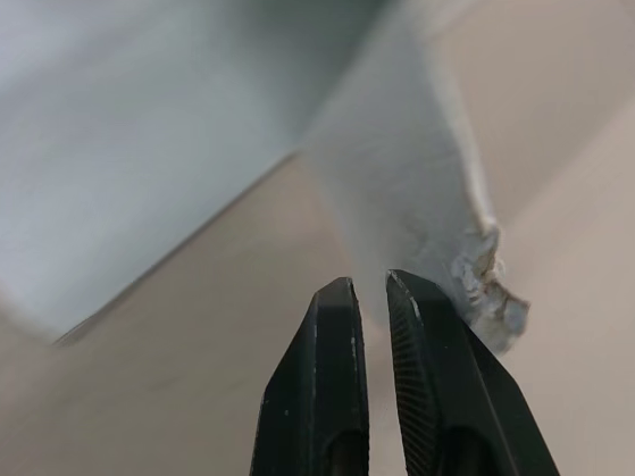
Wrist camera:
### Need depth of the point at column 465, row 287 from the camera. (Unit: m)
0.078

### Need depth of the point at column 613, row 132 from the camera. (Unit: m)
0.178

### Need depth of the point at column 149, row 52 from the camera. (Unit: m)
0.144

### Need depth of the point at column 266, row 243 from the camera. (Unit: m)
0.141

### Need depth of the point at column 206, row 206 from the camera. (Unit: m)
0.141

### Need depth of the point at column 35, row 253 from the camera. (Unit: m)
0.129

